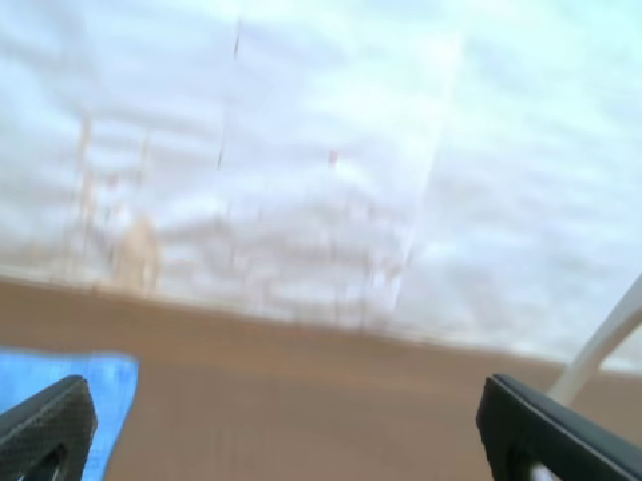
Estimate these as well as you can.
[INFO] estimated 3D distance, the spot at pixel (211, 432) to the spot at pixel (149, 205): 33.1 cm
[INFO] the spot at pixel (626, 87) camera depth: 66.9 cm
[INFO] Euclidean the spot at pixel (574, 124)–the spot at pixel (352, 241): 36.3 cm
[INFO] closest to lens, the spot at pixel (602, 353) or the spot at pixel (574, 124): The spot at pixel (602, 353)
